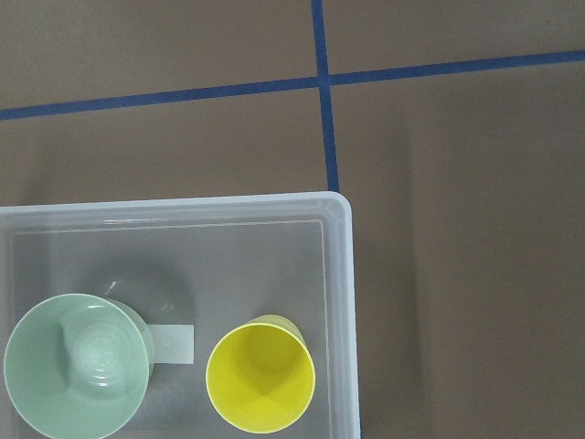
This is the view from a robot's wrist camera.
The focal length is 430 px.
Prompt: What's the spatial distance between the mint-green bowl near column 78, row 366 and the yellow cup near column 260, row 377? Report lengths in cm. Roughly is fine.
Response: 16 centimeters

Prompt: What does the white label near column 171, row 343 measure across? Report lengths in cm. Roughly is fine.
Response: 4 centimeters

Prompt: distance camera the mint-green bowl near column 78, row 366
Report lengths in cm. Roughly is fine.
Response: 38 centimeters

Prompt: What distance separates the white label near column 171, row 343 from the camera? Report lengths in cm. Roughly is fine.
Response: 38 centimeters

